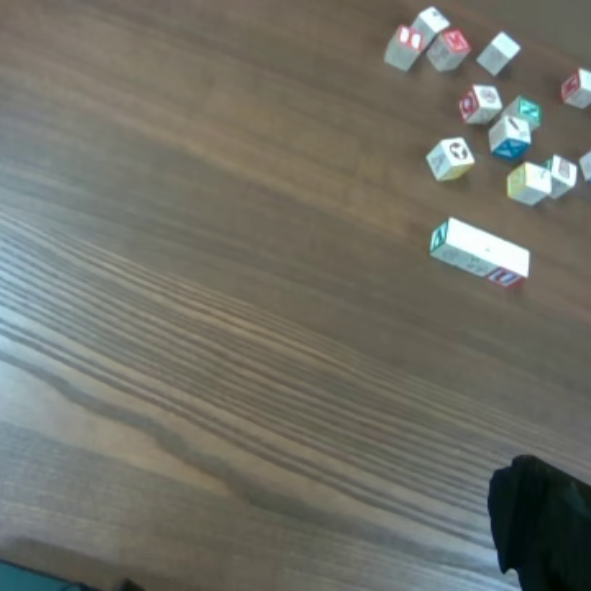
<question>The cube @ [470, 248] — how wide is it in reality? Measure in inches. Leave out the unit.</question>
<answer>1.6</answer>
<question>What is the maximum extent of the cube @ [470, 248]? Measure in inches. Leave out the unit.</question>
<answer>3.8</answer>
